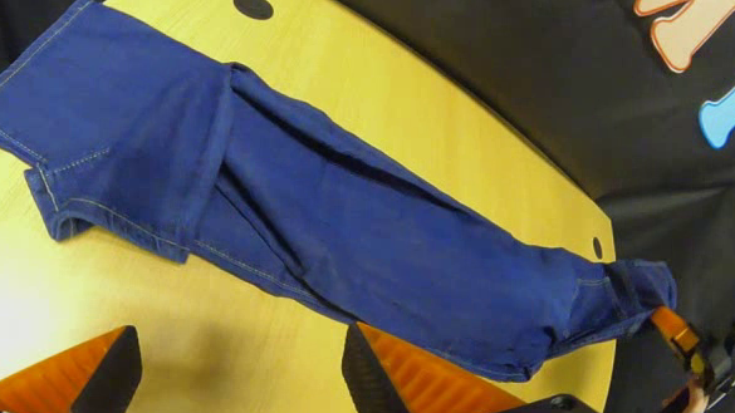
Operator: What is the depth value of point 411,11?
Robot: roughly 53.1 cm
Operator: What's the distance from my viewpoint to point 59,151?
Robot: roughly 22.3 cm
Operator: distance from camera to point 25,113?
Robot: roughly 21.2 cm
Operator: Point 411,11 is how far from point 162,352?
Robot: roughly 57.0 cm
